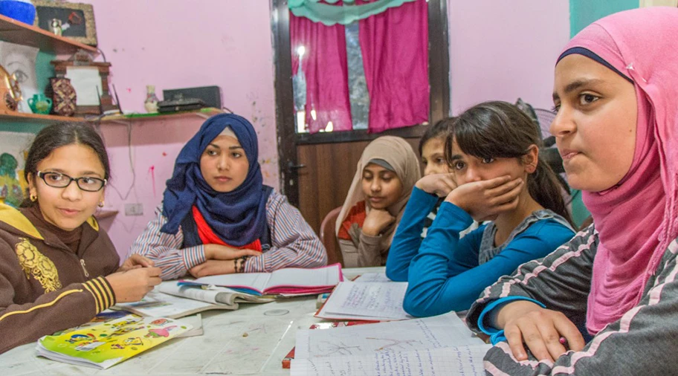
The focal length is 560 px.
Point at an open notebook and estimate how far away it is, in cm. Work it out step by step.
Location: (277, 280)
Opposite edges: (179, 283), (343, 279)
Size in the image = sqrt((343 - 179)^2 + (283 - 279)^2) = 164 px
Physical size: about 33.5 cm
Distance from the camera = focal length * physical size / size in the image = 560 * 33.5 / 164 = 114.4 cm
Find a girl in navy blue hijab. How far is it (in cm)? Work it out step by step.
Location: (225, 210)
Opposite edges: (176, 163), (320, 265)
Size in the image = sqrt((320 - 176)^2 + (265 - 163)^2) = 176 px
Physical size: about 48.9 cm
Distance from the camera = focal length * physical size / size in the image = 560 * 48.9 / 176 = 155.6 cm
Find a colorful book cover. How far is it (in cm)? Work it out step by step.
Location: (109, 340)
Opposite edges: (38, 354), (191, 325)
Size in the image = sqrt((191 - 38)^2 + (354 - 325)^2) = 156 px
Physical size: about 23.4 cm
Distance from the camera = focal length * physical size / size in the image = 560 * 23.4 / 156 = 84.0 cm
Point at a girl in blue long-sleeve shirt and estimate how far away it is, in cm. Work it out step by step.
Location: (479, 195)
Opposite edges: (416, 314), (532, 122)
Size in the image = sqrt((532 - 416)^2 + (314 - 122)^2) = 224 px
Physical size: about 40.4 cm
Distance from the camera = focal length * physical size / size in the image = 560 * 40.4 / 224 = 101.0 cm
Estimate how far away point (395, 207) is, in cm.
169.4
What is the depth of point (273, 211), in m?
1.601
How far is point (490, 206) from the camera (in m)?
1.006
